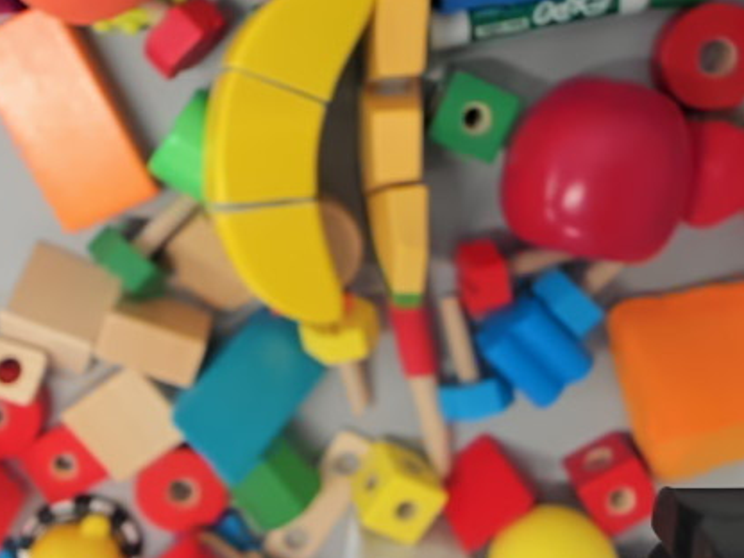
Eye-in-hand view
**Question:** Could you tell me the width of the teal block near (260, 376)?
a: 1.7 in b: 1.0 in
**Answer:** a: 1.7 in

**Question:** How wide does the red block near (490, 492) measure?
a: 1.5 in b: 0.8 in
**Answer:** a: 1.5 in

**Question:** Find the depth of the red block near (490, 492).
a: 16.9 in b: 29.1 in c: 9.9 in d: 5.8 in
**Answer:** a: 16.9 in

**Question:** Give me the longest visible dimension of the teal block near (260, 376).
a: 2.7 in b: 6.4 in c: 4.2 in d: 9.8 in
**Answer:** a: 2.7 in

